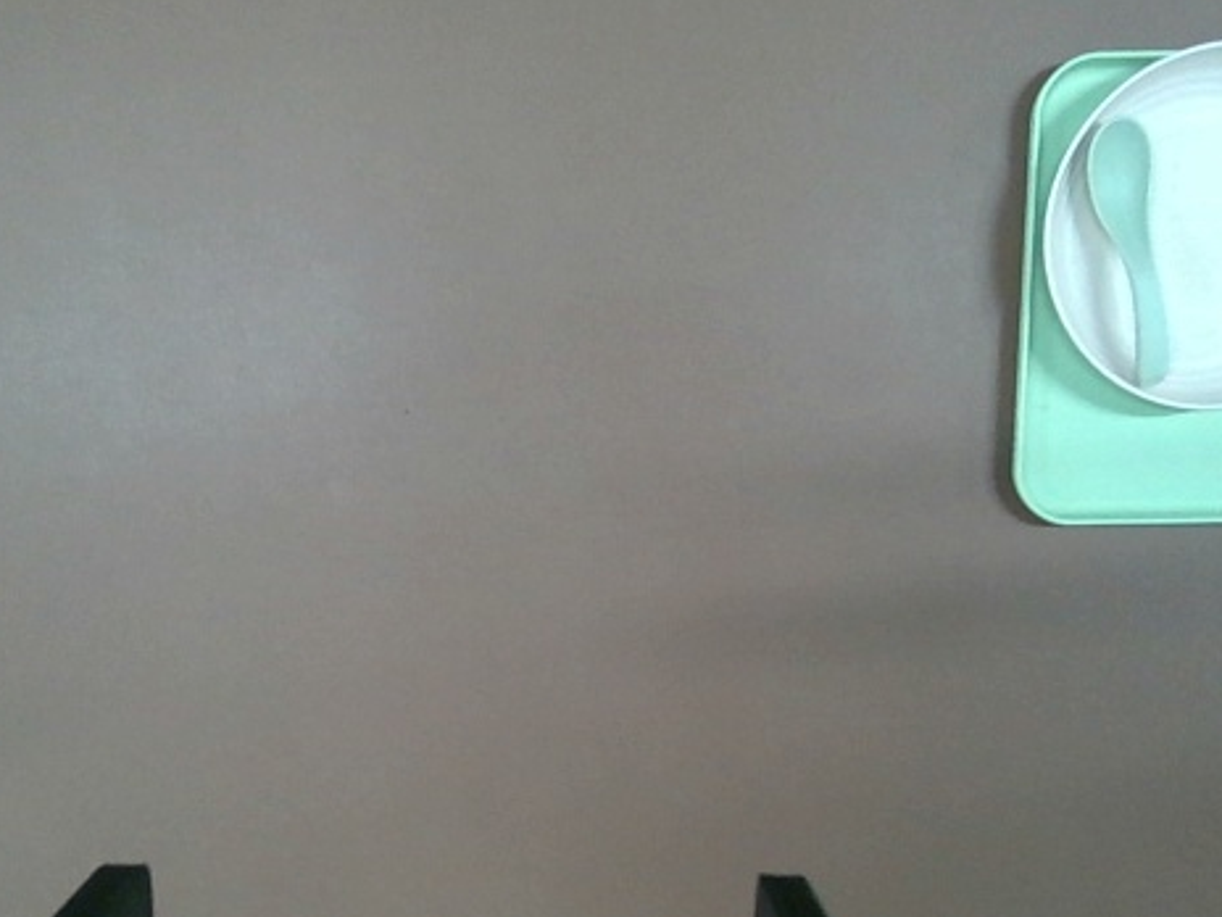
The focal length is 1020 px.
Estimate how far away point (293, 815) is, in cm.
63.7
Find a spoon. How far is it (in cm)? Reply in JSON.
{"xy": [1117, 167], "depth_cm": 57.8}
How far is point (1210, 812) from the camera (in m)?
0.634
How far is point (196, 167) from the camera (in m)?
0.584
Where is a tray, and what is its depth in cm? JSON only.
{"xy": [1104, 457], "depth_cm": 60.2}
